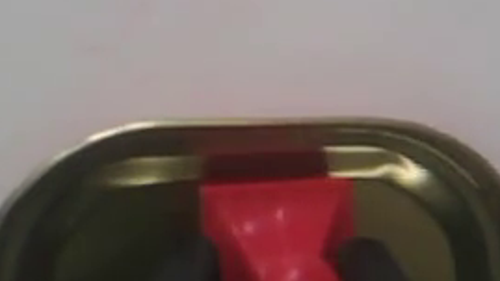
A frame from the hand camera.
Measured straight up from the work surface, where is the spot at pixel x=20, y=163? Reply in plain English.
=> It's 0.0 cm up.
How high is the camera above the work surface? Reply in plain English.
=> It's 14.6 cm up.
